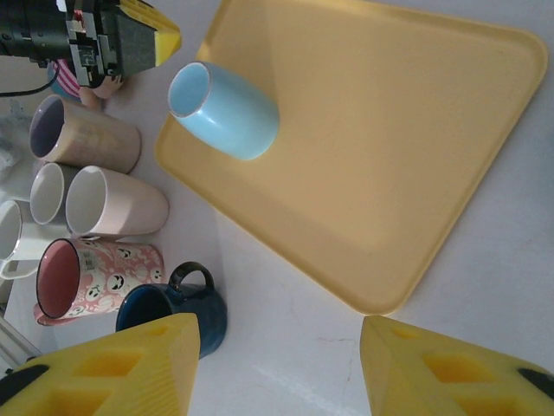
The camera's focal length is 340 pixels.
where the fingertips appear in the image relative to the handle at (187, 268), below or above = Below
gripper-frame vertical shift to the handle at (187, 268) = Down 5.2 inches
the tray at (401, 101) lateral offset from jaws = Right 4.5 inches
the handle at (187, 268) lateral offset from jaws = Left 3.6 inches
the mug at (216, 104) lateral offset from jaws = Left 2.3 inches
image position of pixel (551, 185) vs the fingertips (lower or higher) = Higher
